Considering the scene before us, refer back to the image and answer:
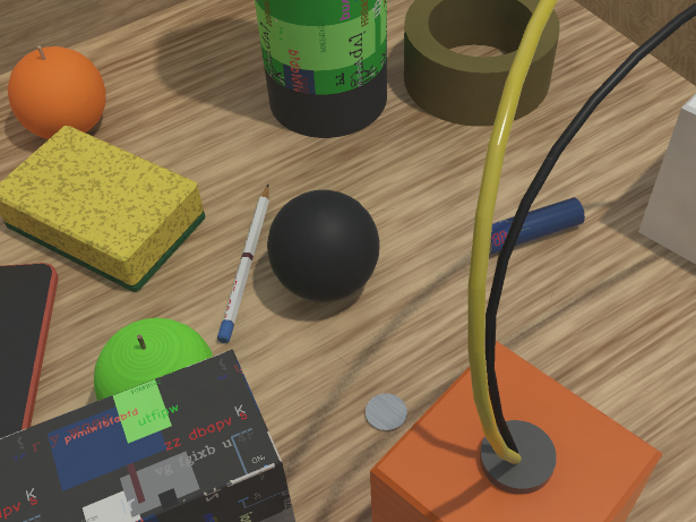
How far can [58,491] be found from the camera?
1.181ft

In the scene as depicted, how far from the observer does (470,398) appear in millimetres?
335

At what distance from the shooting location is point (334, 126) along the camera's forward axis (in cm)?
61.3

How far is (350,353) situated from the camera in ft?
1.663

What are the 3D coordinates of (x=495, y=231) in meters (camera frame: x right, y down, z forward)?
(0.091, -0.018, 0.537)

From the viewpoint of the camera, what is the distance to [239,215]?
578mm

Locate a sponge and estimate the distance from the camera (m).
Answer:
(100, 206), 0.542 m

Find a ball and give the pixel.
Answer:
(323, 246)

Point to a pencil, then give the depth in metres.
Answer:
(243, 268), 0.541 metres

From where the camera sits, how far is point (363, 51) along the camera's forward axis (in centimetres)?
57.5

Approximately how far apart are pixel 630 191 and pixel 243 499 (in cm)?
34.3

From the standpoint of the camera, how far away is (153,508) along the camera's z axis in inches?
13.92

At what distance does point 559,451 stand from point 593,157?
32.6 cm

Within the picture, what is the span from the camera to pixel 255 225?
562 mm

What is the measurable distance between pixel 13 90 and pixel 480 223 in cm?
48.1

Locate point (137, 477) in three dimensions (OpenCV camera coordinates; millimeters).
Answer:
(-88, 91, 363)

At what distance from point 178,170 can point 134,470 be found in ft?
0.942
